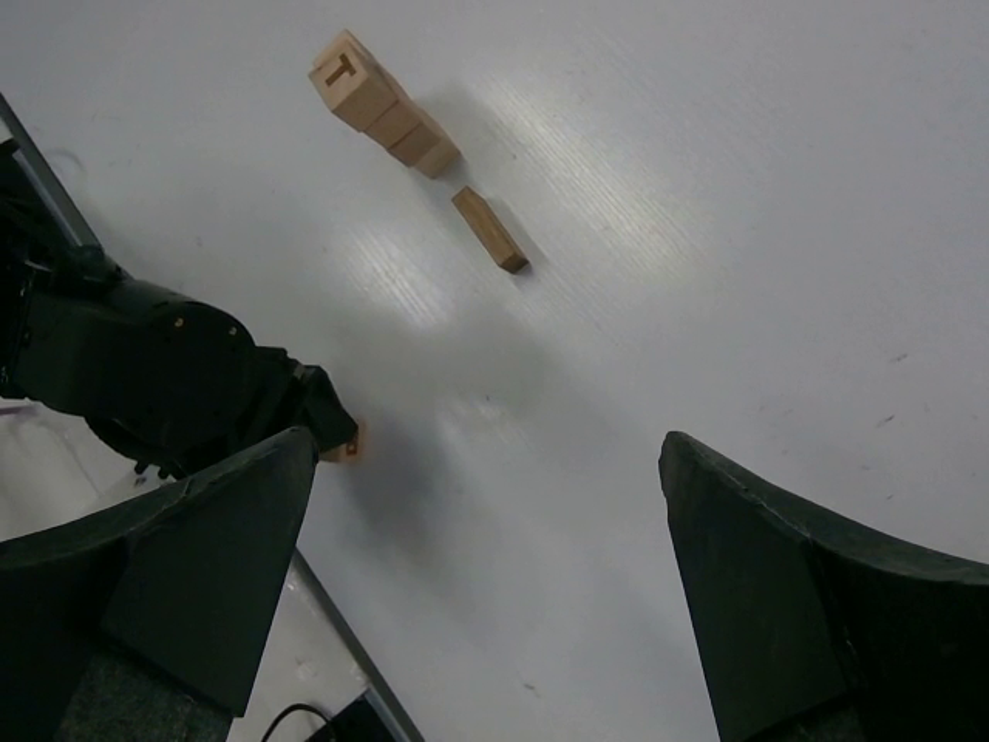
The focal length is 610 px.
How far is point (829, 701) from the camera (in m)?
0.071
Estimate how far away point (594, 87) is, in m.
0.406
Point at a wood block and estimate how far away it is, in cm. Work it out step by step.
Pixel: (486, 224)
Edges: (461, 190), (517, 269)
Span in the image = sqrt((517 - 461)^2 + (269 - 190)^2) = 97 px
True span ≈ 6.4 cm
Depth = focal length * true span / span in the image = 610 * 6.4 / 97 = 40.2 cm
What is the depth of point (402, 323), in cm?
44.5
